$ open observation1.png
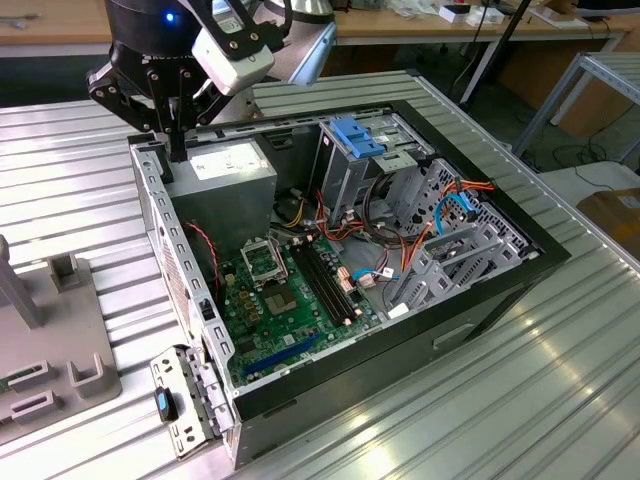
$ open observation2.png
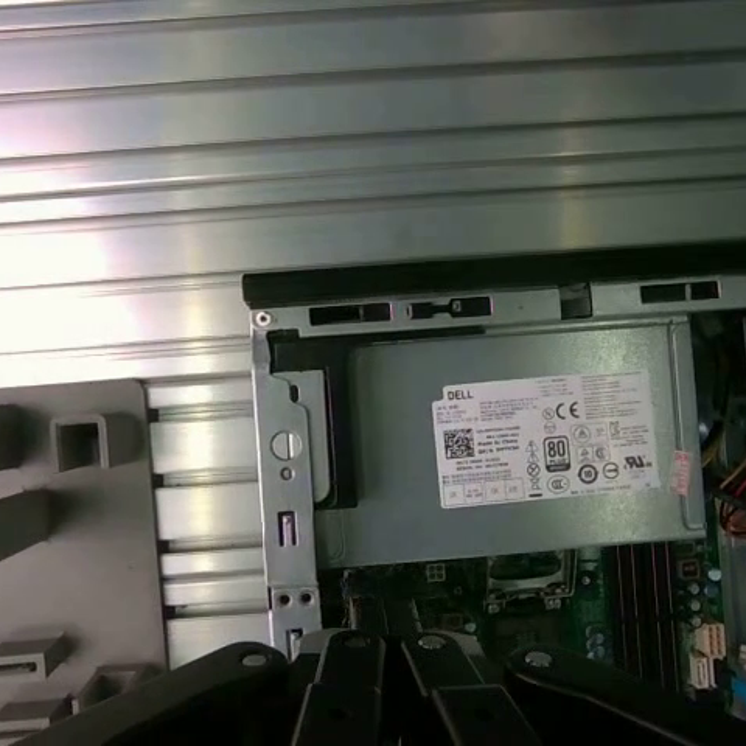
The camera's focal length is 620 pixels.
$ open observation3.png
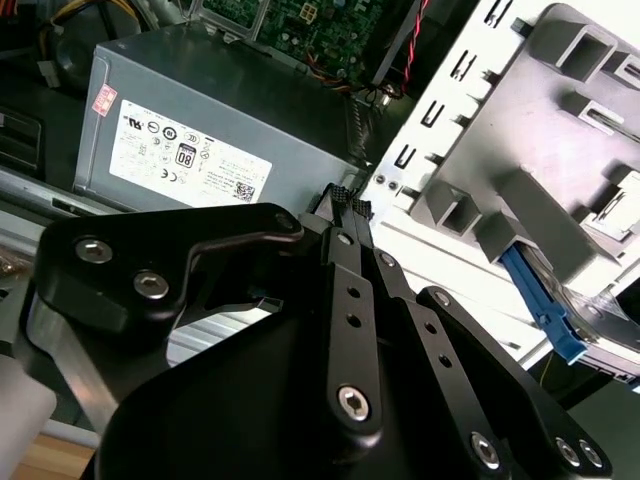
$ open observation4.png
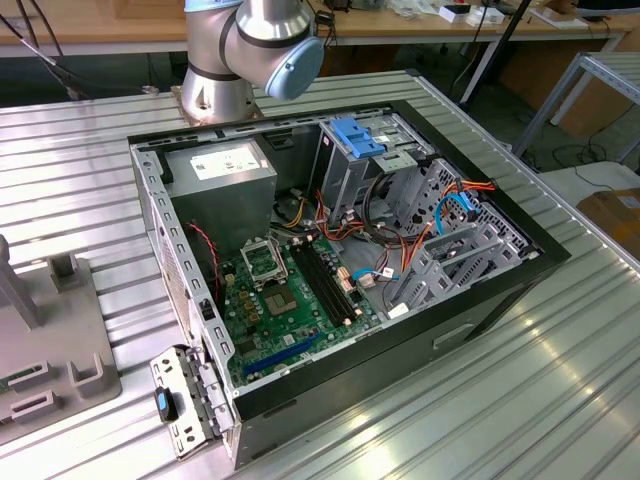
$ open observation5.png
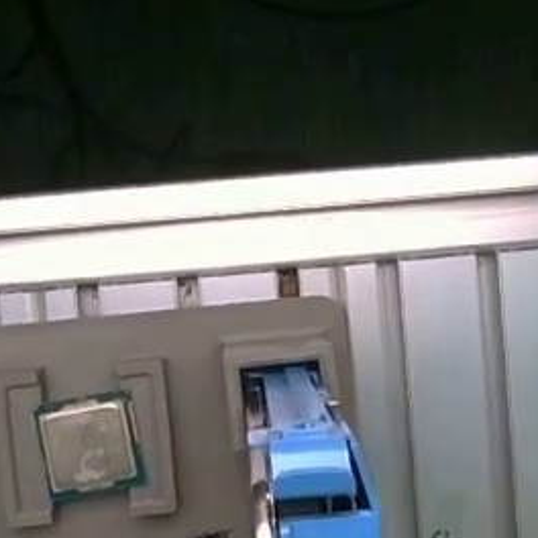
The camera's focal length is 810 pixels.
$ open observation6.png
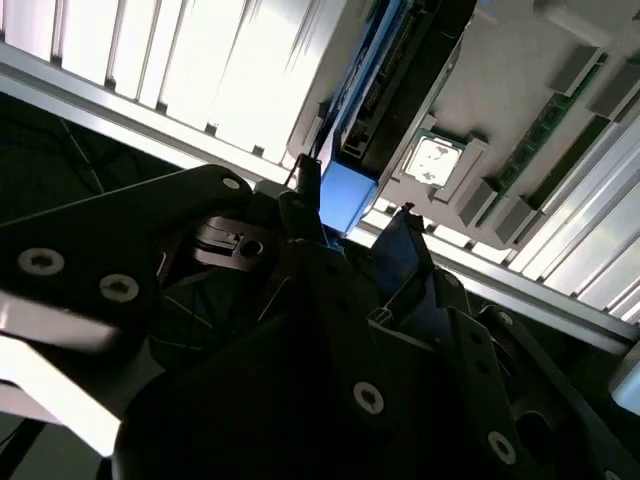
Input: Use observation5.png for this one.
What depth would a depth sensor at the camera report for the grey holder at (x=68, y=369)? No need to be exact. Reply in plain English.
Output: The depth at the grey holder at (x=68, y=369) is 12 in.
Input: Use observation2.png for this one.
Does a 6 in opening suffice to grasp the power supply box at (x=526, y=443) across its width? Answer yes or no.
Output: yes
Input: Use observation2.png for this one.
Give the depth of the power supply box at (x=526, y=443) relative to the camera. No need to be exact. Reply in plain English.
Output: The range from the camera to the power supply box at (x=526, y=443) is 8 in.
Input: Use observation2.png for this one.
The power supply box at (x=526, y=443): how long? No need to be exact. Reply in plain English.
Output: The estimate for the length of the power supply box at (x=526, y=443) is 5 in.
